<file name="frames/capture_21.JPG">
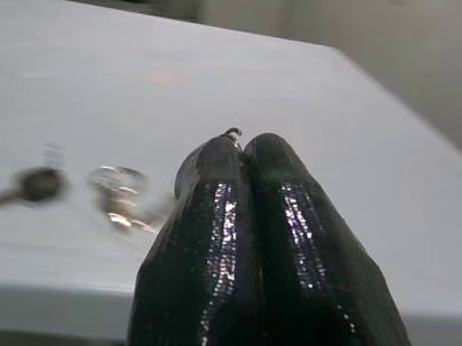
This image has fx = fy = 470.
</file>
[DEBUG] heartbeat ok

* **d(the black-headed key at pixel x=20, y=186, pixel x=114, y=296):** 115mm
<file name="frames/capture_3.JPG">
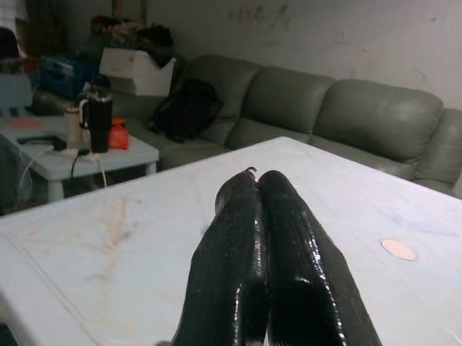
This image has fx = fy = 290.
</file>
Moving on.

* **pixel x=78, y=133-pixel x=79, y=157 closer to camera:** pixel x=79, y=157
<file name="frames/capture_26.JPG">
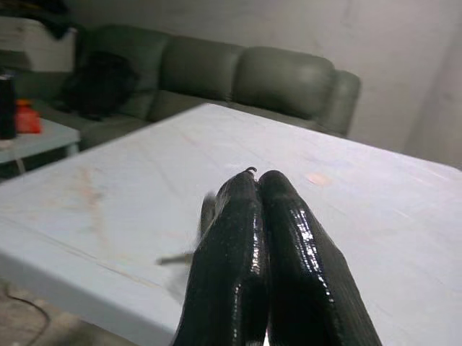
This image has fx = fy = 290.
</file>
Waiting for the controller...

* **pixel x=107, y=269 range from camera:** 275mm
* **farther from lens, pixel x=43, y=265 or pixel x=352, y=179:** pixel x=352, y=179
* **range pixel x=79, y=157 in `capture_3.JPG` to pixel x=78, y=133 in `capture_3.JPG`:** 219mm
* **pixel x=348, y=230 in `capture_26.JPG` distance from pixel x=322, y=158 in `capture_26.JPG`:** 309mm
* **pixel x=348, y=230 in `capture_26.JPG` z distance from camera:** 410mm
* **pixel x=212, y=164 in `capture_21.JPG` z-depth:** 82mm
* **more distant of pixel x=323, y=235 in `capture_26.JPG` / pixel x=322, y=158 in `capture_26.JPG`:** pixel x=322, y=158 in `capture_26.JPG`
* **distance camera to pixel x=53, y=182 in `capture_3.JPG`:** 1013mm
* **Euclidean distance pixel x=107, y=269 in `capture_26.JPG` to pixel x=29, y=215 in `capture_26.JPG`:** 125mm
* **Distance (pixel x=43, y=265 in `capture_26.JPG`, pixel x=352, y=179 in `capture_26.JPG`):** 531mm
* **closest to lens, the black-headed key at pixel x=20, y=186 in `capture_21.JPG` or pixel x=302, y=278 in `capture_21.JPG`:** pixel x=302, y=278 in `capture_21.JPG`
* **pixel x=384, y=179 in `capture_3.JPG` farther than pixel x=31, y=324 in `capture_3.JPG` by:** 524mm
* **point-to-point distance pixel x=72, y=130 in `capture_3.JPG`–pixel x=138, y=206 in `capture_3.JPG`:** 1010mm
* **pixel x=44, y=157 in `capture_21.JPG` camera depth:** 384mm
